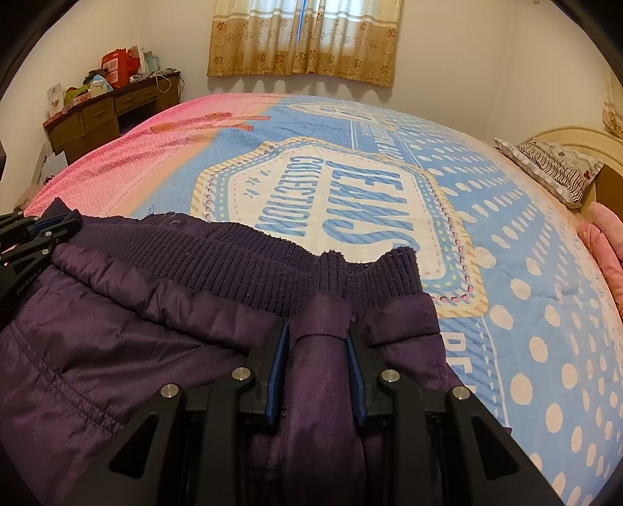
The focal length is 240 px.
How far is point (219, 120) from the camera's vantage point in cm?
47.6

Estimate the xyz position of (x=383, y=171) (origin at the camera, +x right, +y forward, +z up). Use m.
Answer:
(0.101, 0.321, 0.141)

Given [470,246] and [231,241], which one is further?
[470,246]

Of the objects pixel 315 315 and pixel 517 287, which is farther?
pixel 517 287

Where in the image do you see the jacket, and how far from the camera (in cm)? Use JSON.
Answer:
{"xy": [117, 331], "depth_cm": 10.8}

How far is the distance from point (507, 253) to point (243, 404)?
31.1 centimetres

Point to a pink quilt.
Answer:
(608, 249)

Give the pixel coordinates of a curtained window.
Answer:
[308, 39]

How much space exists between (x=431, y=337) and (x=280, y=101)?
92.2 cm

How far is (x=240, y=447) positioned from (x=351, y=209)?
0.765ft

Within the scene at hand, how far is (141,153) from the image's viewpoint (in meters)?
0.31

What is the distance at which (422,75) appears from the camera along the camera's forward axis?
4.081 ft

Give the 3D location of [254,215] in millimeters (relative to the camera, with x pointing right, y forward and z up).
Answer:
(-60, 231, 52)

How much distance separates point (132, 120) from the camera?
1206 mm

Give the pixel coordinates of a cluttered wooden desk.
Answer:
[105, 113]

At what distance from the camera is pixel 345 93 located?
1482 millimetres

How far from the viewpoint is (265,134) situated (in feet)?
1.30

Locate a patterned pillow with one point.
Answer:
(553, 167)

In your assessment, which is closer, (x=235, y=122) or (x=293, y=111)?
(x=235, y=122)

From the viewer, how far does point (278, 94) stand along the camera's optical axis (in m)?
0.87

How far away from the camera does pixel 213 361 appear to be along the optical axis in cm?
11.5

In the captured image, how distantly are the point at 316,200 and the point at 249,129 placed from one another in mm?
299
